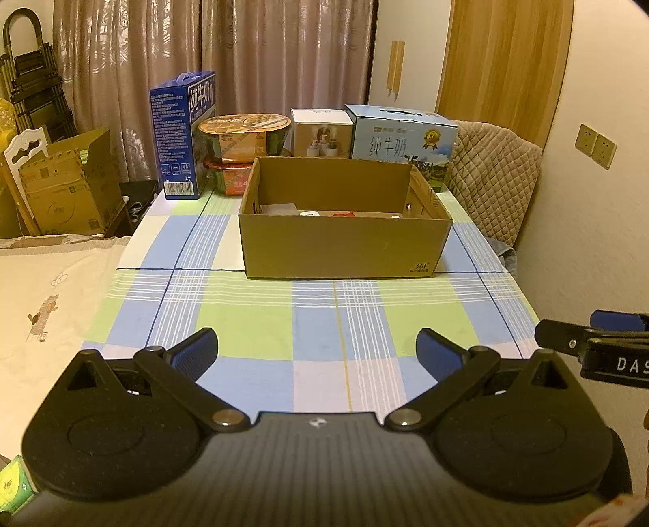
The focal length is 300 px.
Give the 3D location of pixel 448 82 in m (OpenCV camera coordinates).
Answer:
(0.374, -0.496, 0.698)

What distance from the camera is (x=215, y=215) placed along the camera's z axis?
24.86 inches

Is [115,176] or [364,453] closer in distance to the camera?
[364,453]

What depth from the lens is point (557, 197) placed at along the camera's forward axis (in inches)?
31.43

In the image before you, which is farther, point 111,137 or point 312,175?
point 111,137

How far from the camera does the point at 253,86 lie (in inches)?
55.31

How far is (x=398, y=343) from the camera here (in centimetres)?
41.7

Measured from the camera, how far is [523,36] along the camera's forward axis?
0.571m

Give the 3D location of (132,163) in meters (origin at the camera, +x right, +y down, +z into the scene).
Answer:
(-1.137, -0.573, 1.551)

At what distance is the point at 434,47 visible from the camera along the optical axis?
695 millimetres

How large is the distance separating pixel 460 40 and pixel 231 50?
1.107 metres

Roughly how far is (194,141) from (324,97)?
107.0 cm

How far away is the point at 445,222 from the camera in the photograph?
44.2 cm

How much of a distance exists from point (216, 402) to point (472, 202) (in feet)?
3.283

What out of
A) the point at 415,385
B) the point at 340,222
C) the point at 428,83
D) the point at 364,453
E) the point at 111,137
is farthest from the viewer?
the point at 111,137

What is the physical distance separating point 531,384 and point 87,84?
2079 millimetres

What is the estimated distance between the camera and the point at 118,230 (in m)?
1.194

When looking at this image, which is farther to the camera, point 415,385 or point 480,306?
point 480,306

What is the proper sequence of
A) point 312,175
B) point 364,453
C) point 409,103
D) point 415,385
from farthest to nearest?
point 409,103, point 312,175, point 415,385, point 364,453

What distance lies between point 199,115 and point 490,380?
0.719m

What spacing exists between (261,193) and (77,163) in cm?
85.3

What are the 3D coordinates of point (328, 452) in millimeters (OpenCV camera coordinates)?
(2, 38, 50)

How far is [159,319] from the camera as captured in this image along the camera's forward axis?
41.5cm
